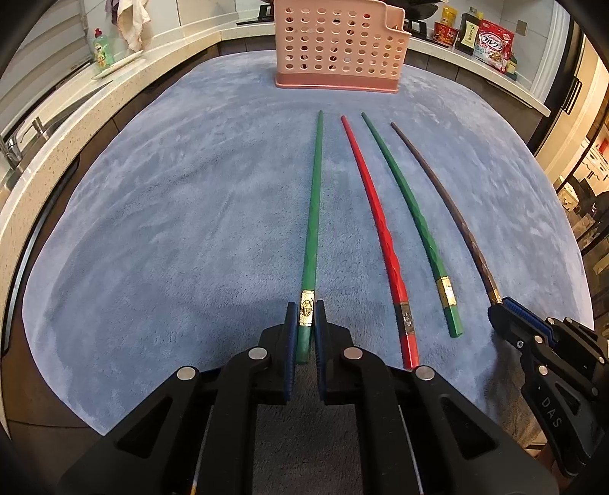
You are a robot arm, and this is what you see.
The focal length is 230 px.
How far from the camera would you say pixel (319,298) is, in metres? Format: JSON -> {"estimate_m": 0.132}
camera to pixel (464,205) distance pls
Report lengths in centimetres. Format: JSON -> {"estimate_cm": 17.4}
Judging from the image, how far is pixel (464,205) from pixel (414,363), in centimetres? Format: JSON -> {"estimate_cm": 14.7}
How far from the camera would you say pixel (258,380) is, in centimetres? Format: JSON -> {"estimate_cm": 6.5}
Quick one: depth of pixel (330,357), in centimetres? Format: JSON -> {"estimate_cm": 7.5}
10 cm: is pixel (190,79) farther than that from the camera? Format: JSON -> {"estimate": true}
